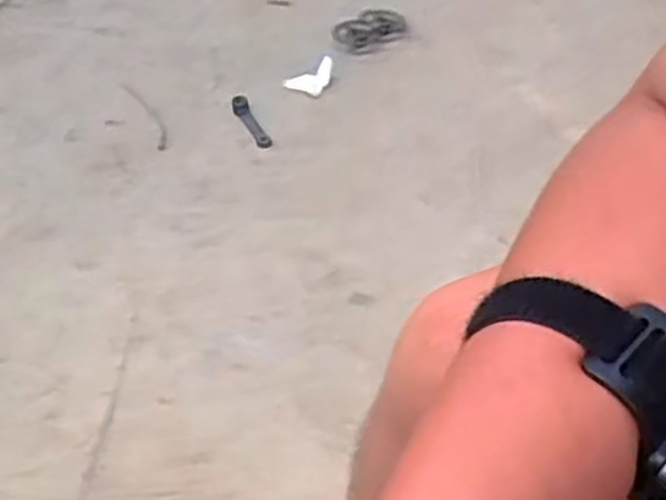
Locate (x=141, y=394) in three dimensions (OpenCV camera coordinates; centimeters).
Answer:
(-23.2, 17.6, 101.2)

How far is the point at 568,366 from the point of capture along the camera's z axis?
10.62 inches

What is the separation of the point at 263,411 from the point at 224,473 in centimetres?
9.7

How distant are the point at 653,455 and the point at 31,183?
1.186 metres

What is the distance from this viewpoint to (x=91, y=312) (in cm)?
110.8

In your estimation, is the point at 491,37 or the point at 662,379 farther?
the point at 491,37

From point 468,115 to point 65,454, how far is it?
2.625 ft

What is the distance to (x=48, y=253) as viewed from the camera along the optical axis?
119.7cm

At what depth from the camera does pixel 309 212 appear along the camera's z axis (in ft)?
4.043

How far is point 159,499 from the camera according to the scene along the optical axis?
902mm

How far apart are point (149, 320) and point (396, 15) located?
0.819 meters

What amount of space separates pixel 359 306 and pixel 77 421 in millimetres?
382

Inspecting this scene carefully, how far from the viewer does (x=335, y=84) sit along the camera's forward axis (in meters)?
1.438

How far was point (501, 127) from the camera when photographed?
135.1 cm

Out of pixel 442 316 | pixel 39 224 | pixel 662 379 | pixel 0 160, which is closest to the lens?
pixel 662 379

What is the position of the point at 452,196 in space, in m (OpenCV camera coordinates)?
(0.176, -0.075, 1.254)

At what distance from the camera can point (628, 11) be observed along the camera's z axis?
62.17 inches

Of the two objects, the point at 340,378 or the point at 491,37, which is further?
the point at 491,37

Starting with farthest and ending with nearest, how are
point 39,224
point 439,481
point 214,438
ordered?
point 39,224 > point 214,438 > point 439,481

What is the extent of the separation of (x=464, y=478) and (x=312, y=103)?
1.198m

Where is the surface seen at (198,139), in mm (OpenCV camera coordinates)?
(-210, -167, 1348)

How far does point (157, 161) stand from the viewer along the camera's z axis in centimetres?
132.3

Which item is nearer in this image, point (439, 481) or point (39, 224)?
point (439, 481)
